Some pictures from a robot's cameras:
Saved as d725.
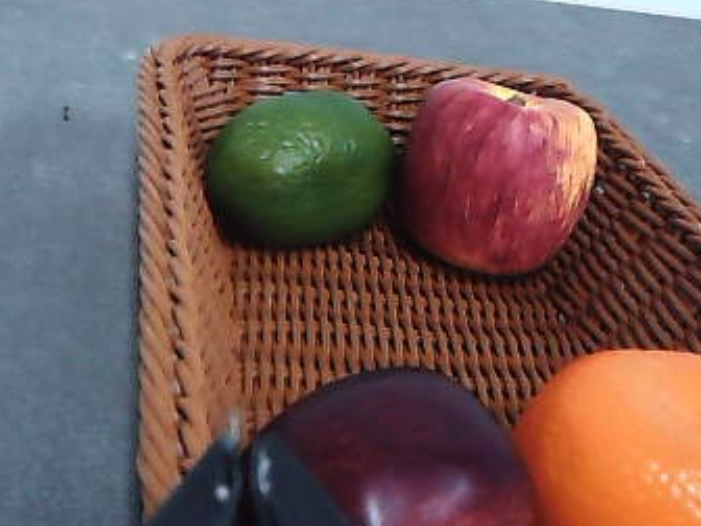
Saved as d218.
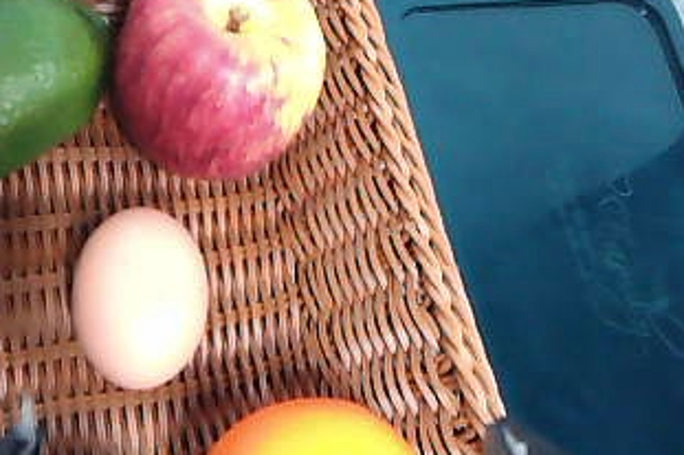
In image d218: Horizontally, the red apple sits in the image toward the left.
